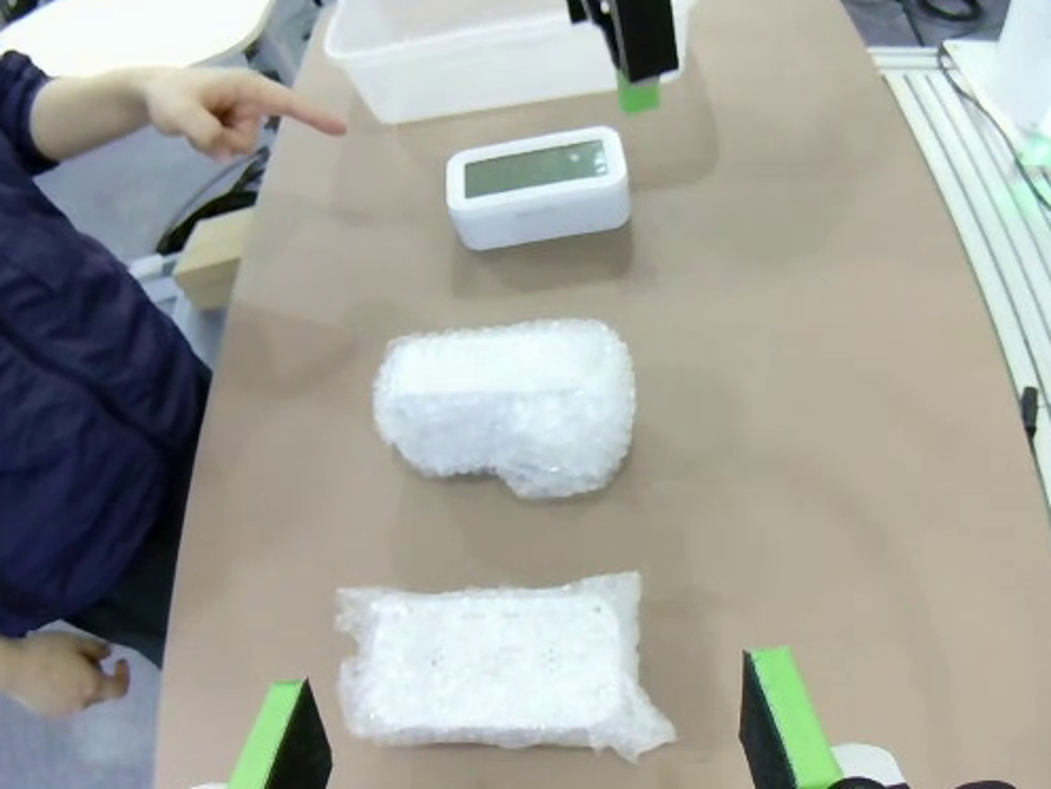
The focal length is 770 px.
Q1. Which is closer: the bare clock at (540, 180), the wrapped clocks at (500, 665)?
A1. the wrapped clocks

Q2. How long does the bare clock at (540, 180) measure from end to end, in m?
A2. 0.136 metres

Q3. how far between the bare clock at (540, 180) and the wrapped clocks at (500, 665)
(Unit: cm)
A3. 35.3 centimetres

